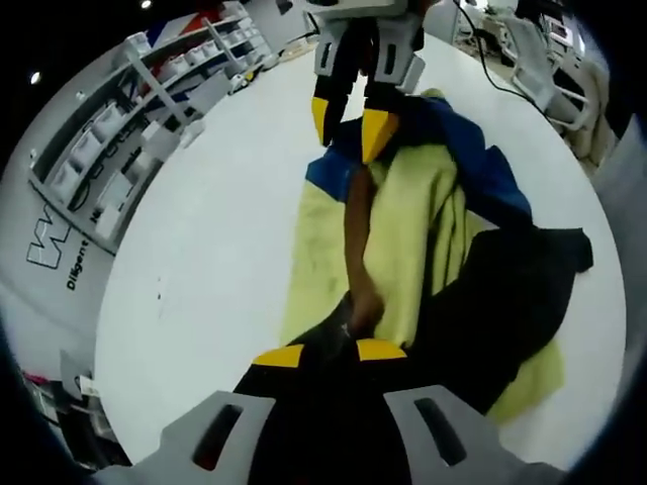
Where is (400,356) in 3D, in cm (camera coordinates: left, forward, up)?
(-3.2, 8.1, -5.0)

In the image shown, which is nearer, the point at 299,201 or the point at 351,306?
the point at 351,306

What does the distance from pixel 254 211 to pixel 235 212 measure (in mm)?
37

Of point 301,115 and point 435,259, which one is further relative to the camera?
point 301,115

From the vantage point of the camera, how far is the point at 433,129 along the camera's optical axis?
141mm

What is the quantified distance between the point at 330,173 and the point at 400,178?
0.074m

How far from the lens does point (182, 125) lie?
1.637m

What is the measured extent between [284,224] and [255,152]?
19.2 cm

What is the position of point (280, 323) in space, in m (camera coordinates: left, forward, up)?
(0.038, 0.160, -0.065)

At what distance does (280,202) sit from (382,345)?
18.3 centimetres

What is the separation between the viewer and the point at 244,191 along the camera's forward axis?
0.898 feet

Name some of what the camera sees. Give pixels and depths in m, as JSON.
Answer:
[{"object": "white table", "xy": [212, 253], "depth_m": 0.237}, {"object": "brown strip", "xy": [354, 243], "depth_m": 0.156}, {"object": "pale yellow template sheet", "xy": [308, 258], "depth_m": 0.172}]

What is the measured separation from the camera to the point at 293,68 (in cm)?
65.0

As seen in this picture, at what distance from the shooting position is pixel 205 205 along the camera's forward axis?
1.000ft

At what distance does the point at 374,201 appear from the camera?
164 millimetres

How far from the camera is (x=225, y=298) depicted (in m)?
0.195

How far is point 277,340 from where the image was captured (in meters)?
0.154

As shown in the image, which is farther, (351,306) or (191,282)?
(191,282)
